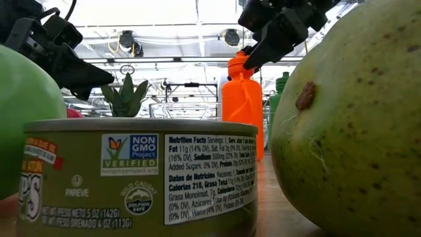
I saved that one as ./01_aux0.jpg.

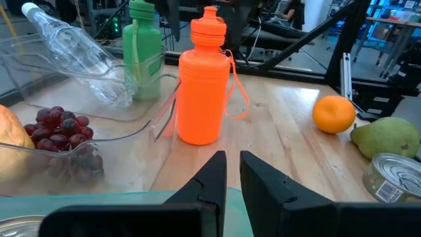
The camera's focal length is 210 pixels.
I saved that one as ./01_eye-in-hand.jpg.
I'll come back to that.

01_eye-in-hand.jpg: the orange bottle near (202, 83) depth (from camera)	280 mm
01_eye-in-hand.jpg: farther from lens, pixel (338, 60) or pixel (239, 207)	Pixel (338, 60)
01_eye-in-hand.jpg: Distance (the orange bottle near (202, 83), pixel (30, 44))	349 mm
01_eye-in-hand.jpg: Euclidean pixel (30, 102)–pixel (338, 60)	774 mm
